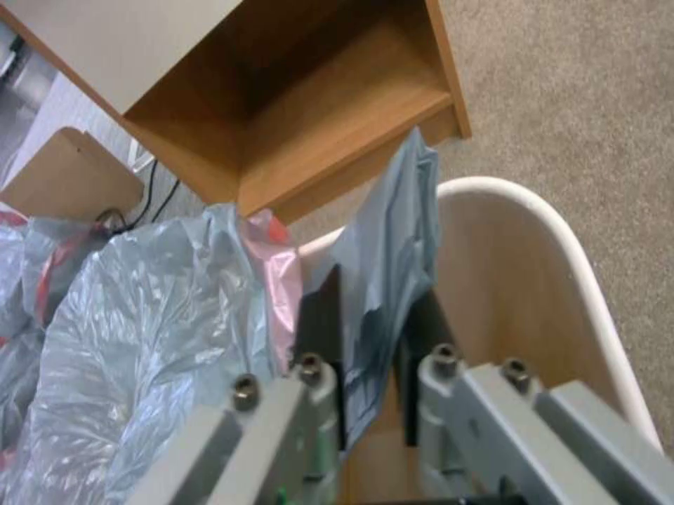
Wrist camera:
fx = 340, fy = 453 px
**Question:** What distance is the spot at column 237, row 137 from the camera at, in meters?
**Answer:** 0.618 meters

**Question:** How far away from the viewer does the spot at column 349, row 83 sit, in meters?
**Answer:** 0.549 meters

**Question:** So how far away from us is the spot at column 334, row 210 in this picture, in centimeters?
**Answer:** 56.1 centimeters

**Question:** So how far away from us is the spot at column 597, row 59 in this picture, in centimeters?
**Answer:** 41.6 centimeters

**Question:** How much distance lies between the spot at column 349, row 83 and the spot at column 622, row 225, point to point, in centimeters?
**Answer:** 38.7 centimeters

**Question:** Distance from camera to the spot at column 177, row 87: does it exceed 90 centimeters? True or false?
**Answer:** false

